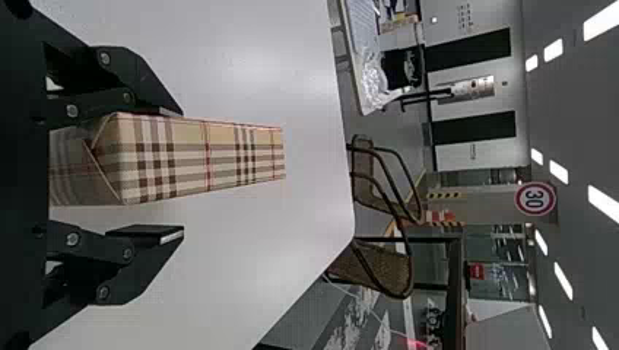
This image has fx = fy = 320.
Looking through the camera, point 297,37 is about 0.47 m away.
Looking through the camera, point 244,318 is about 0.33 m away.
Looking through the camera, point 558,121 is about 5.96 m away.
Looking through the camera, point 248,31 is about 0.37 m away.
Looking through the camera, point 368,161 is about 2.00 m away.
Looking through the camera, point 390,260 is about 1.54 m away.
Point 600,129 is at a depth of 4.22 m.
Point 368,161 lies at a distance from point 558,121 of about 5.91 m.
